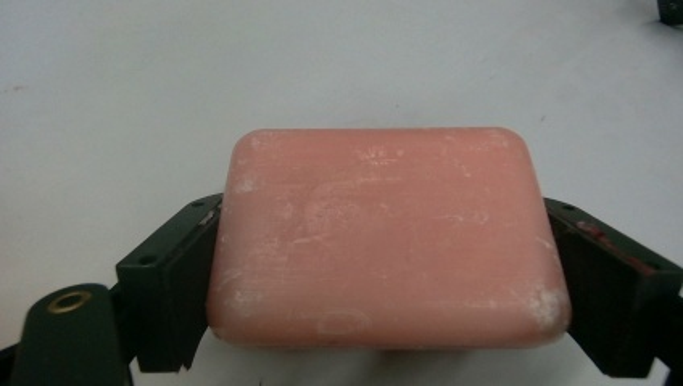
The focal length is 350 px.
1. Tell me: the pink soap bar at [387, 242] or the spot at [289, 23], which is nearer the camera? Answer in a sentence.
The nearer one is the pink soap bar at [387, 242].
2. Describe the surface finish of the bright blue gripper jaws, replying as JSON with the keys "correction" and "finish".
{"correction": "The gripper jaws are dark green or blackish, not bright blue.", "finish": "mostly dark, with some scuffed or worn marks"}
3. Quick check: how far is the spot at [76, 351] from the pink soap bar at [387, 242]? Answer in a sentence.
That's roughly 0.054 m.
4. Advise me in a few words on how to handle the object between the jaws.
Grip its sides gently and evenly.
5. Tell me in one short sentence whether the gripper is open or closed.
The gripper is partly open, with its jaws on either side of an object.
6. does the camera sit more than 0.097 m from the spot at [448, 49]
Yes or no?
yes
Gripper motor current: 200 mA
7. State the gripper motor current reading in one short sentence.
The gripper motor current is 200 mA.
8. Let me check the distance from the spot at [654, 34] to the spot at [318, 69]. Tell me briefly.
About 0.157 m.
